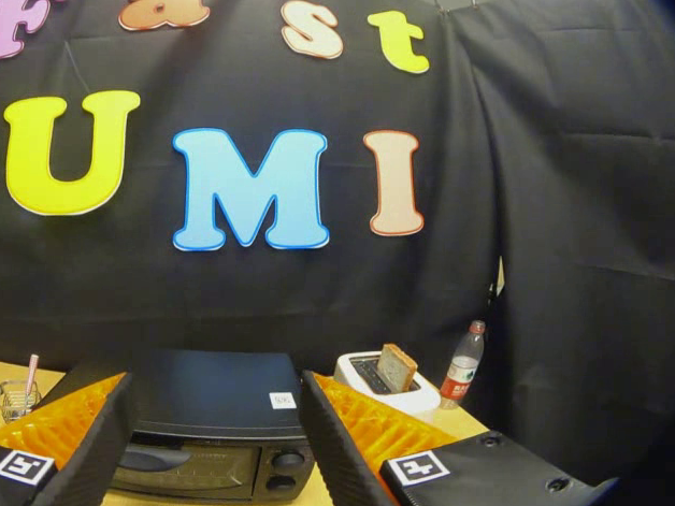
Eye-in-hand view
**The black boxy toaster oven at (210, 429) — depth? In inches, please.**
Looks like 12.0 in.

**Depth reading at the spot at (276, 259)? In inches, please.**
I'd say 29.9 in.

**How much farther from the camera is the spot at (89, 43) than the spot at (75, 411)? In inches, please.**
Just about 16.1 in.

